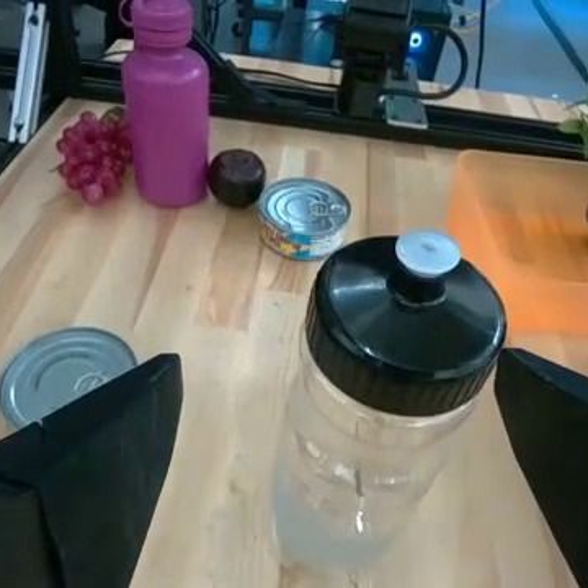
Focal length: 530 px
### If the picture were flipped upside down, would the black lid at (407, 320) be above the pink bottle at (164, 67)?
Yes

### From the viewpoint of someone looking back toward the camera, is the black lid on their right or left?
Left

### If a gradient fades the image to black at its top edge, which of the pink bottle at (164, 67) or the black lid would be dimmed more?
The pink bottle

### Of the two sideways gaps around the black lid, is the gap to the left border the larger one?
Yes

### Is the sign of range_to(the black lid) minus range_to(the pink bottle at (164, 67)) negative or positive?
Negative

### If the pink bottle at (164, 67) slid straight away from the gripper, which way would it move across this image, right or left?
Left

